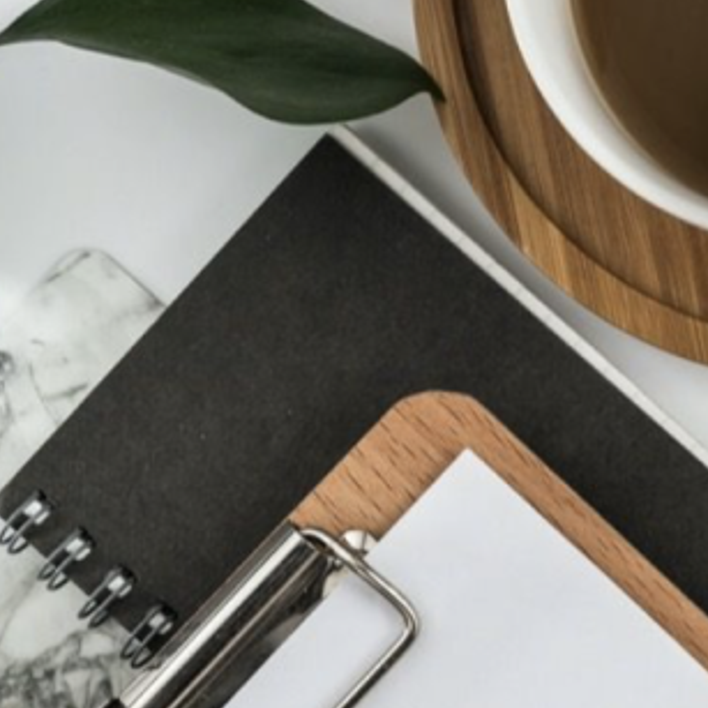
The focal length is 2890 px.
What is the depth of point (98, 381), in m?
0.594
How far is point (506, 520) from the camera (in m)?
0.558
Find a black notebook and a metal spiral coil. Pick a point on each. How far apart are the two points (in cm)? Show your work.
Black notebook: at (333, 377), depth ≈ 58.7 cm
Metal spiral coil: at (104, 589), depth ≈ 58.3 cm
Offset across the image ≈ 6.3 cm
Depth offset = 58.7 - 58.3 = 0.4 cm
Total distance = √(offset across the image² + depth offset²) = √(6.3² + 0.4²) = 6.3 cm
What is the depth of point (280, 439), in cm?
58.6
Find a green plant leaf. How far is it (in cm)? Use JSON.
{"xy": [224, 38], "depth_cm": 53.9}
